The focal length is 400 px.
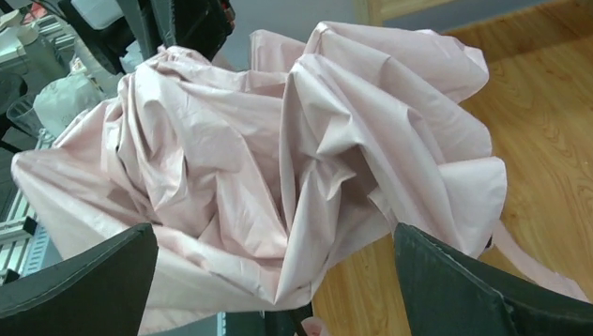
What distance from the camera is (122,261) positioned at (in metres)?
0.113

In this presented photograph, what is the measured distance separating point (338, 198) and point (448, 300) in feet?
0.325

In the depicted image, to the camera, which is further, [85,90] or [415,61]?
[85,90]

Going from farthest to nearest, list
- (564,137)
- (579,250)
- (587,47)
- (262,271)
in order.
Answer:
1. (587,47)
2. (564,137)
3. (579,250)
4. (262,271)

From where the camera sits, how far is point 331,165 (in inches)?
7.40

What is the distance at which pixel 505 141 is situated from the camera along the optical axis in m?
0.606

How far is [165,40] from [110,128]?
0.215 feet

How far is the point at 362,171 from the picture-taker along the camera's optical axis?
189 millimetres

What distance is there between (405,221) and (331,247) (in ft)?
0.151

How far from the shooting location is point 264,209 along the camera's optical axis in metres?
0.209

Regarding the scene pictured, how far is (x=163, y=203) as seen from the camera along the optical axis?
203mm

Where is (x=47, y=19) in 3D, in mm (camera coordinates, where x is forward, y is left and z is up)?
(939, 597, 356)

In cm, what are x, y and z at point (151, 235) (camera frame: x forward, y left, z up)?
(14.2, 5.2, -2.4)

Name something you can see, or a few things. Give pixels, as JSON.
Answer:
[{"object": "thin black shaft", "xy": [299, 328]}]

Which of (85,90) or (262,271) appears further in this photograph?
(85,90)

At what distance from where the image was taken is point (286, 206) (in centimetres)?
20.5

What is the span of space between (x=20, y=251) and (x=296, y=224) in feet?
2.430

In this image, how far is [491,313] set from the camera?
0.082m
